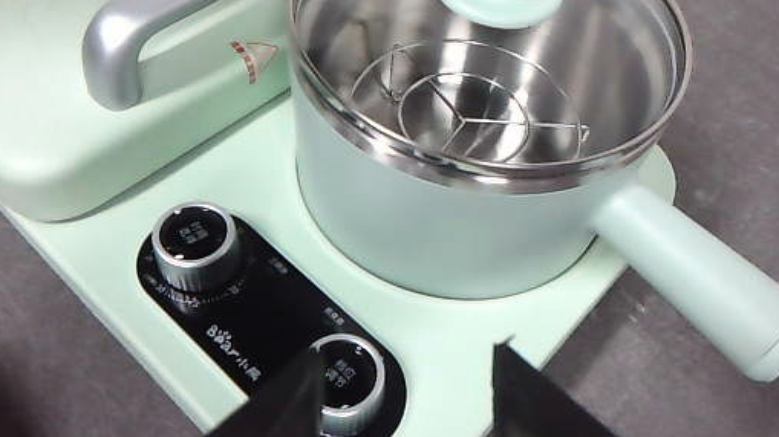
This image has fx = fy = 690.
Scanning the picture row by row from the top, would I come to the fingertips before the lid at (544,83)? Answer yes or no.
no
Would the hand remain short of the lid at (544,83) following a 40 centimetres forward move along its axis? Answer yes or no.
no
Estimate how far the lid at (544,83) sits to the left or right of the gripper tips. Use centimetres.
right 6.4 centimetres
